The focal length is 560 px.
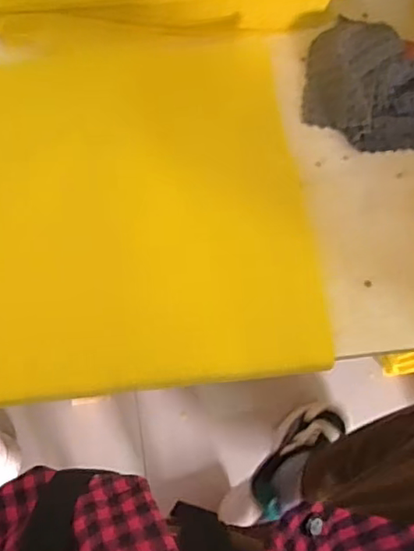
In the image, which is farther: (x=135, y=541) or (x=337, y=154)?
(x=337, y=154)

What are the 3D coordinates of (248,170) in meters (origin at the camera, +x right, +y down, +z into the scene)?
(0.033, -0.092, 0.508)

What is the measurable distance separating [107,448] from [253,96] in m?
0.538

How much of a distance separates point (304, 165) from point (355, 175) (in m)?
0.048

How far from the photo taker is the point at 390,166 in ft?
1.864

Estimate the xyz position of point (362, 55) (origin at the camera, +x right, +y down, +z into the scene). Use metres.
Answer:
(0.148, -0.217, 0.587)

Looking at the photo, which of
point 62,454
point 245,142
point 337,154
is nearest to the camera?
point 245,142

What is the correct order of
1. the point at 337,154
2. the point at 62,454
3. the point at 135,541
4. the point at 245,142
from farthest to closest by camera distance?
the point at 62,454, the point at 337,154, the point at 245,142, the point at 135,541

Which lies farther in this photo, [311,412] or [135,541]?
[311,412]

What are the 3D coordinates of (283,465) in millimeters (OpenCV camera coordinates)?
(90, 238, 725)

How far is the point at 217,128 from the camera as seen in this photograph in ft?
1.688

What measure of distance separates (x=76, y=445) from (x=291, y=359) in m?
0.469

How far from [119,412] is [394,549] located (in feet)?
1.652

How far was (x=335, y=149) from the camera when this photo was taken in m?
0.568

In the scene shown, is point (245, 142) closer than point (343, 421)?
Yes

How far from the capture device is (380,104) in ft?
1.940

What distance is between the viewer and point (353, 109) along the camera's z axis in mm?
551

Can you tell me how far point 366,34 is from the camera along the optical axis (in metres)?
0.594

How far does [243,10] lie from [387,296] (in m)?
0.322

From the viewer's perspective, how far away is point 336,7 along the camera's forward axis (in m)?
0.642

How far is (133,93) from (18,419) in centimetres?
52.2

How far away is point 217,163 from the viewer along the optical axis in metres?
0.508

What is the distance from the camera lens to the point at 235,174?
19.97 inches
